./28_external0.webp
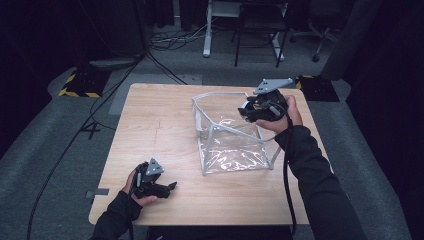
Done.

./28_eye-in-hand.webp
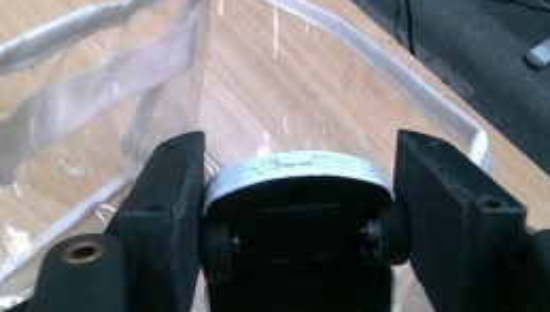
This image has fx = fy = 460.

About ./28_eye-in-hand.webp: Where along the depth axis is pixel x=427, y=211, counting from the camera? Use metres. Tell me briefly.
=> Around 0.087 m.
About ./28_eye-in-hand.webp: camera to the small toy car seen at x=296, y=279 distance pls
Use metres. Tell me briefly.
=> It's about 0.095 m away.
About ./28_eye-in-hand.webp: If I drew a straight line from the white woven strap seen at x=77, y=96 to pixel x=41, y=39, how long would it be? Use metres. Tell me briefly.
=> It comes to 0.079 m.
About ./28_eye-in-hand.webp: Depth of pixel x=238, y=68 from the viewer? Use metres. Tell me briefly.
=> I'd say 0.403 m.
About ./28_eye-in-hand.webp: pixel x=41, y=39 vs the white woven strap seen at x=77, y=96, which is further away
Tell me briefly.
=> I'd go with the white woven strap seen at x=77, y=96.
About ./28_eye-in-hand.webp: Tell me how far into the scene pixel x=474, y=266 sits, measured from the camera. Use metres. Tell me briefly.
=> The camera is 0.073 m from pixel x=474, y=266.
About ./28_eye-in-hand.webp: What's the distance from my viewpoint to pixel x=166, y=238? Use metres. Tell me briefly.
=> Maybe 0.069 m.
